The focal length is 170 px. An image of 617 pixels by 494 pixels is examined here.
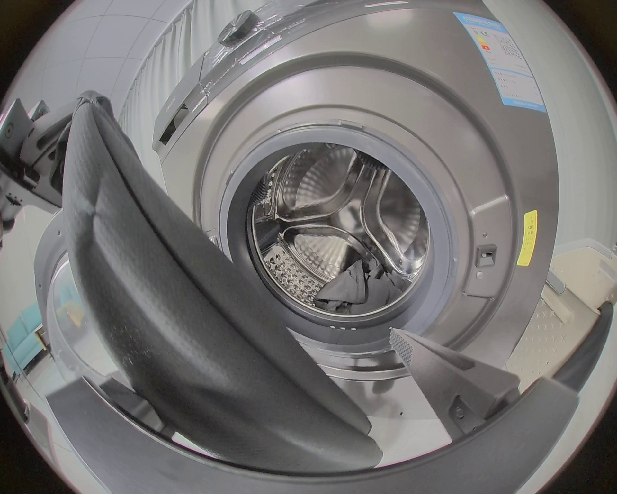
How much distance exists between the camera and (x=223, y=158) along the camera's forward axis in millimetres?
205

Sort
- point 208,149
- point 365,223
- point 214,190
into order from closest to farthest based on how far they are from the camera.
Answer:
1. point 208,149
2. point 214,190
3. point 365,223

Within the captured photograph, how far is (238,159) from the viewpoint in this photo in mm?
190

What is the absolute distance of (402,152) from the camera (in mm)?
120

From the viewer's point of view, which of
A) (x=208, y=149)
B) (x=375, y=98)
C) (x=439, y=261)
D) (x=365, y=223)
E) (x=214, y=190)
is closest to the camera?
(x=375, y=98)

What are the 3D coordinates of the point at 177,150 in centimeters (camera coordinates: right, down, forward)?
(-23.8, -17.3, 22.6)

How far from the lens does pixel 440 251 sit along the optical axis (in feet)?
0.442

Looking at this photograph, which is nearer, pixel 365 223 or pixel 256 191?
pixel 256 191

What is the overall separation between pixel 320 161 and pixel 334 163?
43mm

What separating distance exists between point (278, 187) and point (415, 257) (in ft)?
1.554

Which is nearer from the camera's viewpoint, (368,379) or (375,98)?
(375,98)

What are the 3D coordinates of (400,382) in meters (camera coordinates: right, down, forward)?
(0.155, 0.230, 0.212)

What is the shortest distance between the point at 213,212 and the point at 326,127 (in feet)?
0.727

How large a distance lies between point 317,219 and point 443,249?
0.390 m

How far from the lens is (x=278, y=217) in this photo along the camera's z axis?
55.9cm

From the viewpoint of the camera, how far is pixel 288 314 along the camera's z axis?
318mm

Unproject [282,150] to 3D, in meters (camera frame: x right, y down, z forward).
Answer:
(-0.029, -0.105, 0.168)

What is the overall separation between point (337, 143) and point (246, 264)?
249mm

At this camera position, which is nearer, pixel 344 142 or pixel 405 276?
pixel 344 142

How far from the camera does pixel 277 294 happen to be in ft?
1.115

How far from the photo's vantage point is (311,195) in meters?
0.489

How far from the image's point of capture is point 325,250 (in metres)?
0.545

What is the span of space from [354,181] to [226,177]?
1.027 feet
